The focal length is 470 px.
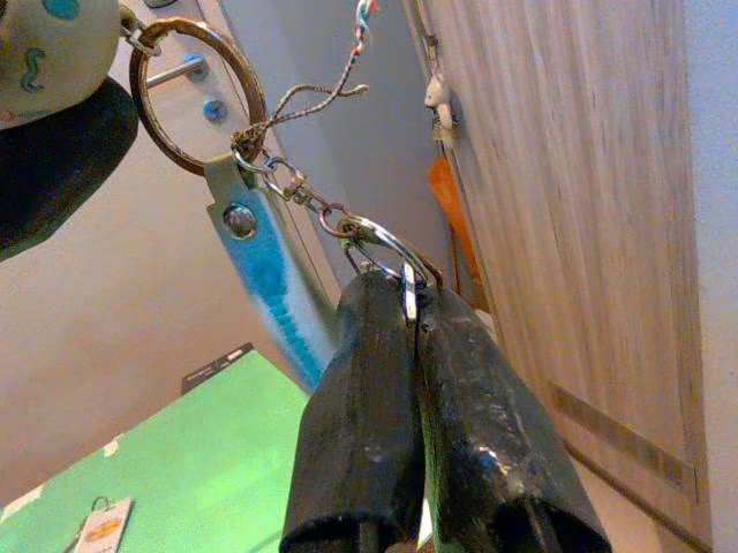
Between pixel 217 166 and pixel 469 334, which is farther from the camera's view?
pixel 217 166

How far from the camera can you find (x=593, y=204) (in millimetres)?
587

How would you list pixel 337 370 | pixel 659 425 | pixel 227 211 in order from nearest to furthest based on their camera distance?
pixel 337 370
pixel 227 211
pixel 659 425

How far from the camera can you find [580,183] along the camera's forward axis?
1.938 ft

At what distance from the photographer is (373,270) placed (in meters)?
0.10

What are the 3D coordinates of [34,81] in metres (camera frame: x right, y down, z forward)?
(-0.061, -0.036, 0.085)

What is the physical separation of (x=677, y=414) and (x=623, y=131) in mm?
401

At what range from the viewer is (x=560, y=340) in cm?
78.8

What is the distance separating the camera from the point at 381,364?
2.57 inches

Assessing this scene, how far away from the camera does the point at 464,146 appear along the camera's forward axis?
78.3 cm

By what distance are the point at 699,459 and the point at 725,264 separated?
1.095 ft

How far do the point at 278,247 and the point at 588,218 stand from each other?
591mm

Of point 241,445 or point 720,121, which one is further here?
point 241,445

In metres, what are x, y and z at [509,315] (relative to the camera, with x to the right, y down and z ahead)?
(0.273, 0.079, 0.899)

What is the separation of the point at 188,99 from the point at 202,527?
779mm

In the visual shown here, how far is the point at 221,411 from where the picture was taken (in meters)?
0.64

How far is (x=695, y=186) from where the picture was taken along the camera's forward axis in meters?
0.46
